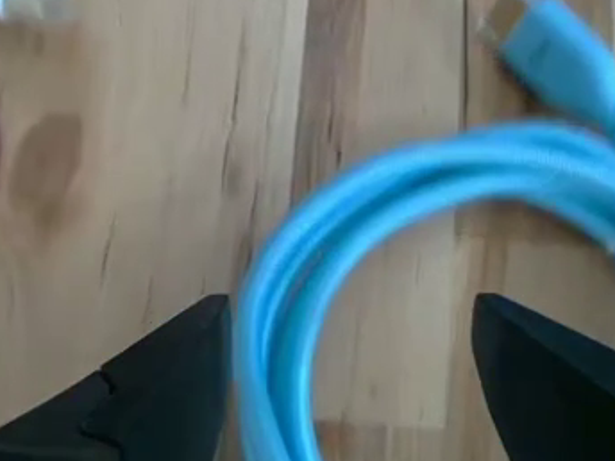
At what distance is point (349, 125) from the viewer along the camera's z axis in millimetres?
155

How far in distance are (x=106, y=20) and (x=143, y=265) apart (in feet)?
0.23

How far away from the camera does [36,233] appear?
0.484ft

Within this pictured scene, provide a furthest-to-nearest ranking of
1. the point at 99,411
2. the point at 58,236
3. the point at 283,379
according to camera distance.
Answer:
the point at 58,236 → the point at 283,379 → the point at 99,411

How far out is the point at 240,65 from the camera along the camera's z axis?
0.513 feet

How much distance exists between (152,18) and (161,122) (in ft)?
0.10

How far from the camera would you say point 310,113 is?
0.508 ft

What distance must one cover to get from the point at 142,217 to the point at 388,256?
0.06 m

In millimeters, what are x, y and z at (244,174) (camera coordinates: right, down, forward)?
(-17, -15, 151)

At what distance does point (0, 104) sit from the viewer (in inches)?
6.02

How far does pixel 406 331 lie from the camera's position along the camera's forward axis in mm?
146

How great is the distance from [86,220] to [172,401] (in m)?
0.09

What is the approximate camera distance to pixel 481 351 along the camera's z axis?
10.2 centimetres

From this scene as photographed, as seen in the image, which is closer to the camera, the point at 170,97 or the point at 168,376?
the point at 168,376

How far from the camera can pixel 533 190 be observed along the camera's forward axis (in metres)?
0.14

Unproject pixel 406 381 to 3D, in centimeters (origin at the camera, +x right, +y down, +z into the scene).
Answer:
(2.5, 3.7, 14.4)

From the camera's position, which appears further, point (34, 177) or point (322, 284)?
point (34, 177)

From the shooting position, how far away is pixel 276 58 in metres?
0.16

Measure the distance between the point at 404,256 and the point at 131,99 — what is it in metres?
0.08

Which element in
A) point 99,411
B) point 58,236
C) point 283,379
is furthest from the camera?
point 58,236

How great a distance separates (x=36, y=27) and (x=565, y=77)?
140 millimetres

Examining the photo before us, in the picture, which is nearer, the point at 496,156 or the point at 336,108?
the point at 496,156

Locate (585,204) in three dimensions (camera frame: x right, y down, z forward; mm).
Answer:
(66, -6, 138)
